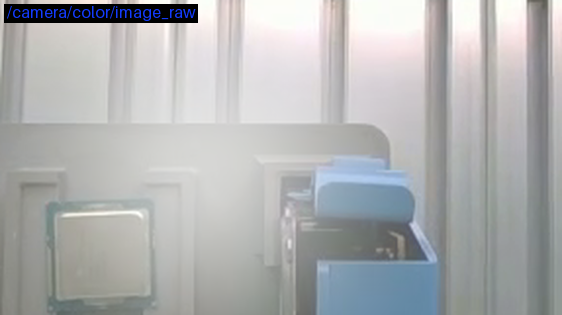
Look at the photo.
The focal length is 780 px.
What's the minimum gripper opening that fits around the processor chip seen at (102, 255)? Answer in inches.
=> Around 1.4 inches
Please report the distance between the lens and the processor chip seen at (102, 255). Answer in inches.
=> Around 10.3 inches
